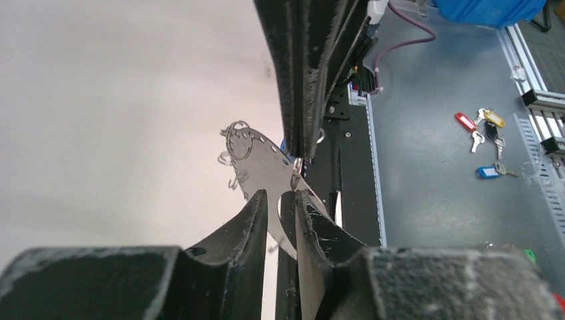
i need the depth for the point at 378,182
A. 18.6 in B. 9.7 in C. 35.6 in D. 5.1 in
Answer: A
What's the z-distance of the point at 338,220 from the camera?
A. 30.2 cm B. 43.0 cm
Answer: B
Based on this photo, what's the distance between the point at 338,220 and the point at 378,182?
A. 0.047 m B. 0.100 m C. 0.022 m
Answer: B
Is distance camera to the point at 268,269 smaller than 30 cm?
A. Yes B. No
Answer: B
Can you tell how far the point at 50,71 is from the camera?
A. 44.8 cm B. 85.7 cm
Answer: A
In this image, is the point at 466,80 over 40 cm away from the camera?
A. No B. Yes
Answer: B
